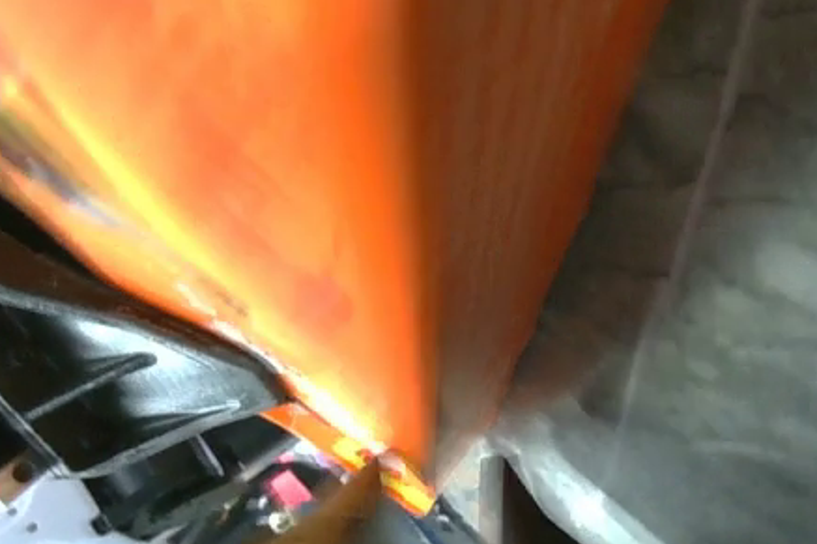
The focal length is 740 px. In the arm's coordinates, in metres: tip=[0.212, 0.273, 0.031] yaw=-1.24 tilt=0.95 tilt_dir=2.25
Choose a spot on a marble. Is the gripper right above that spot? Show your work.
Marble: pixel (814, 414)
Going straight down, the gripper lands at: (521, 409)
Error right in the picture ≈ 0.038 m
Error up in the picture ≈ 0.074 m
Picture right, in the arm's axes = (cos(yaw), sin(yaw)) = (cos(-1.24), sin(-1.24)) = (0.325, -0.946)
Picture up, in the arm's axes = (-sin(yaw), cos(yaw)) = (0.946, 0.325)
Move = error right × picture right + error up × picture up = 0.038 × (0.325, -0.946) + 0.074 × (0.946, 0.325) = (0.082, -0.012) m
New position = tip + move = (0.212, 0.273) + (0.082, -0.012) = (0.294, 0.261) m
Length of the move = √(0.082² + (-0.012)²) = 0.083 m
Lined up (within 0.02 m)? 0.083 ≥ 0.02, so no
